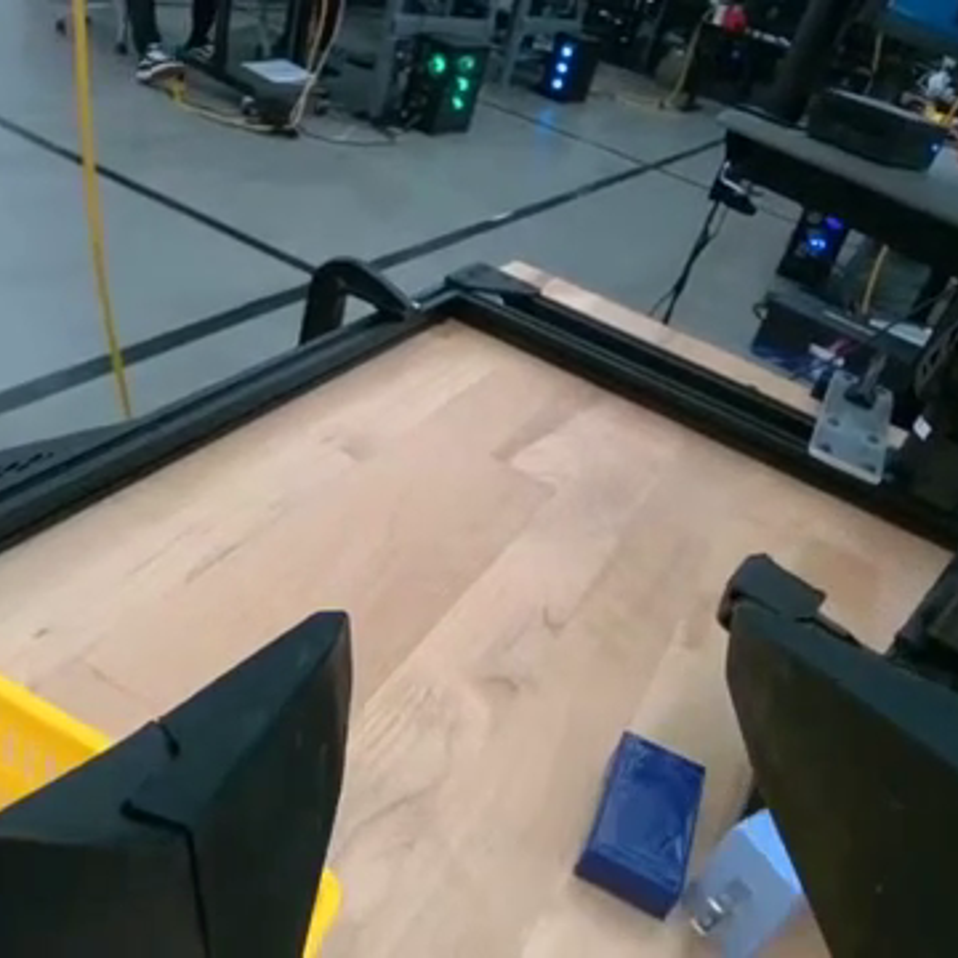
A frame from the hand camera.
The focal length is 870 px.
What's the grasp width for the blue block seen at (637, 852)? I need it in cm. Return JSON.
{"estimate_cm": 3.4}

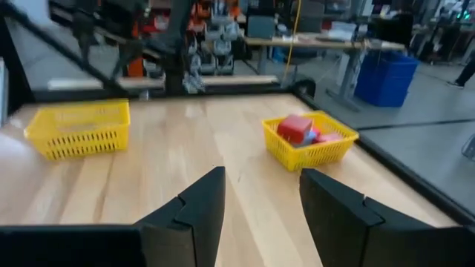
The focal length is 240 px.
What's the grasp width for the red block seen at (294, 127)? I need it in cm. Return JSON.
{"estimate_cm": 4.7}

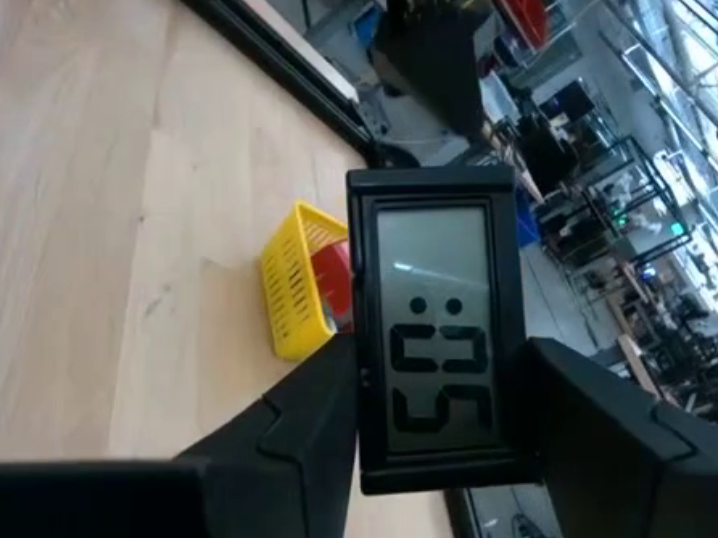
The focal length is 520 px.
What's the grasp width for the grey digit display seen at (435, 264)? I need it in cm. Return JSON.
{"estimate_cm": 2.1}

